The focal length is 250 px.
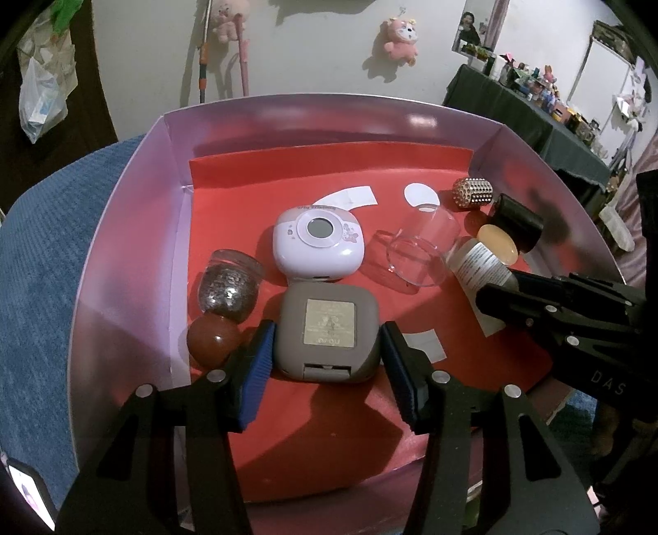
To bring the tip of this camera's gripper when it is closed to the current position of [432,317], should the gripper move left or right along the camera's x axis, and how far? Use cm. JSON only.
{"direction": "right", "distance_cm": 6.2}

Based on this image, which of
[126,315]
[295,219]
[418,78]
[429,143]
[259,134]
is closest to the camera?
[126,315]

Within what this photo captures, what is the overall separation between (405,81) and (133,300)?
1.417 meters

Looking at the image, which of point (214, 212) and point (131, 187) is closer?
point (131, 187)

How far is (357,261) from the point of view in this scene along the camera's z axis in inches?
5.17

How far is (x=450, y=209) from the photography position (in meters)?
0.190

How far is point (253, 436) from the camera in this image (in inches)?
3.63

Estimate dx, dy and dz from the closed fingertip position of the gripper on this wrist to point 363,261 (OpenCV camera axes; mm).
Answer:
(23, -36, 24)

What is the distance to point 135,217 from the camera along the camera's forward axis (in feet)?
0.314

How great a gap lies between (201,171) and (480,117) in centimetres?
25.2

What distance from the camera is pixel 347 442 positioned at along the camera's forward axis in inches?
3.75

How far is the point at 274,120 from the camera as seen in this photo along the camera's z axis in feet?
0.505

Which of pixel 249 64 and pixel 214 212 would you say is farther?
pixel 249 64

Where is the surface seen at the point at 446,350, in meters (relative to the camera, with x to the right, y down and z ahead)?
(0.067, 0.050, 0.126)

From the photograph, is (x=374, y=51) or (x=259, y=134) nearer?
(x=259, y=134)

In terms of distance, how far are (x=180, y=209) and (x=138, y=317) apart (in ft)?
0.313

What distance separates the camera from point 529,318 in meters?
0.095

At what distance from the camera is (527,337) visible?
0.429 feet

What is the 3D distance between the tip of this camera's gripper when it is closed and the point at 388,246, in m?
0.068

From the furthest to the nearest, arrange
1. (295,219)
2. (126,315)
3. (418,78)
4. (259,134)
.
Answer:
(418,78), (259,134), (295,219), (126,315)

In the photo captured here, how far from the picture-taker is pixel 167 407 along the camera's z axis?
0.197ft

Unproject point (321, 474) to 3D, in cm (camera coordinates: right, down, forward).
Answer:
(-0.3, 9.5, 8.5)

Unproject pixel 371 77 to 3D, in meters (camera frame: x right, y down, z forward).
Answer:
(0.220, -0.910, 0.996)

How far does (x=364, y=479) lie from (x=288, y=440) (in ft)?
0.135

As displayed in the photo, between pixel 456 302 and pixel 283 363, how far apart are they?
111mm

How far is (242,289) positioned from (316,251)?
1.60 inches

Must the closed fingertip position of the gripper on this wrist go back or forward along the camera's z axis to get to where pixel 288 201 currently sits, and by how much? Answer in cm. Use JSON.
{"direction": "forward", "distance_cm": 4.2}
